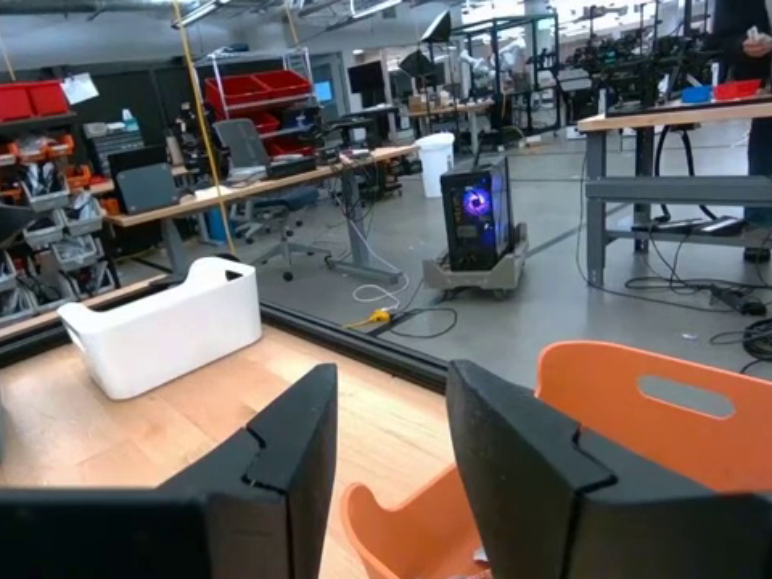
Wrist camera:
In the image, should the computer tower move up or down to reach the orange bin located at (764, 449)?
down

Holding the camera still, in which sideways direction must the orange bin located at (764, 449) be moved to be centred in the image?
left

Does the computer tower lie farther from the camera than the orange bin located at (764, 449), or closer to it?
farther

